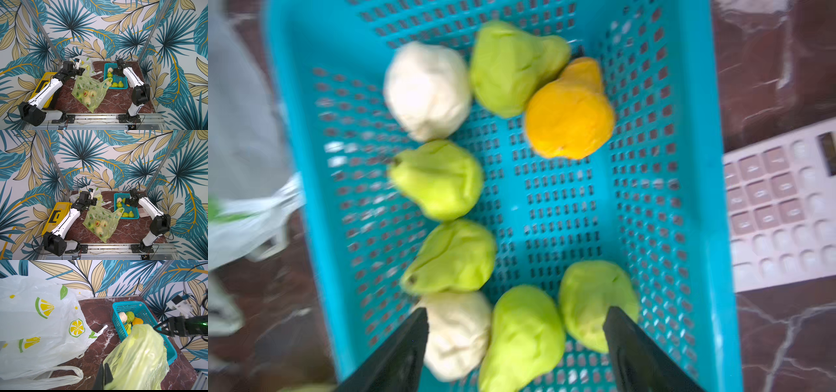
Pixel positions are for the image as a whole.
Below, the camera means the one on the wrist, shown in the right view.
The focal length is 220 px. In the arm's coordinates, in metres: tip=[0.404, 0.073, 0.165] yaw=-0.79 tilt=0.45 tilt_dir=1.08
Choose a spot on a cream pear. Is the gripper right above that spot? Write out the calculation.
Cream pear: pixel (455, 332)
Spot straight below the gripper: (537, 237)
Error right in the image ≈ -0.068 m
Error up in the image ≈ -0.067 m
Image right, in the arm's axes = (cos(yaw), sin(yaw)) = (cos(-0.79), sin(-0.79)) = (0.704, -0.710)
Image up, in the arm's axes = (-sin(yaw), cos(yaw)) = (0.710, 0.704)
Move = error right * image right + error up * image up = -0.068 * (0.704, -0.710) + (-0.067) * (0.710, 0.704) = (-0.095, 0.001) m
New position = tip + move = (0.404, 0.073) + (-0.095, 0.001) = (0.309, 0.074) m
Length of the move = sqrt((-0.095)^2 + 0.001^2) = 0.095 m
Lined up (within 0.02 m)? 0.095 >= 0.02, so no
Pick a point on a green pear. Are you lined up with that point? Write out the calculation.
Green pear: pixel (521, 338)
Spot straight below the gripper: (537, 237)
Error right in the image ≈ -0.009 m
Error up in the image ≈ -0.063 m
Image right, in the arm's axes = (cos(yaw), sin(yaw)) = (cos(-0.79), sin(-0.79)) = (0.704, -0.710)
Image up, in the arm's axes = (-sin(yaw), cos(yaw)) = (0.710, 0.704)
Move = error right * image right + error up * image up = -0.009 * (0.704, -0.710) + (-0.063) * (0.710, 0.704) = (-0.051, -0.038) m
New position = tip + move = (0.404, 0.073) + (-0.051, -0.038) = (0.353, 0.035) m
Length of the move = sqrt((-0.051)^2 + (-0.038)^2) = 0.064 m
Lined up (within 0.02 m)? 0.064 >= 0.02, so no
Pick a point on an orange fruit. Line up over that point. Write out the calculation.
Orange fruit: pixel (568, 115)
Spot straight below the gripper: (537, 237)
Error right in the image ≈ 0.026 m
Error up in the image ≈ 0.103 m
Image right, in the arm's axes = (cos(yaw), sin(yaw)) = (cos(-0.79), sin(-0.79)) = (0.704, -0.710)
Image up, in the arm's axes = (-sin(yaw), cos(yaw)) = (0.710, 0.704)
Move = error right * image right + error up * image up = 0.026 * (0.704, -0.710) + 0.103 * (0.710, 0.704) = (0.091, 0.054) m
New position = tip + move = (0.404, 0.073) + (0.091, 0.054) = (0.495, 0.127) m
Length of the move = sqrt(0.091^2 + 0.054^2) = 0.106 m
Already lined up (within 0.02 m)? 0.106 >= 0.02, so no
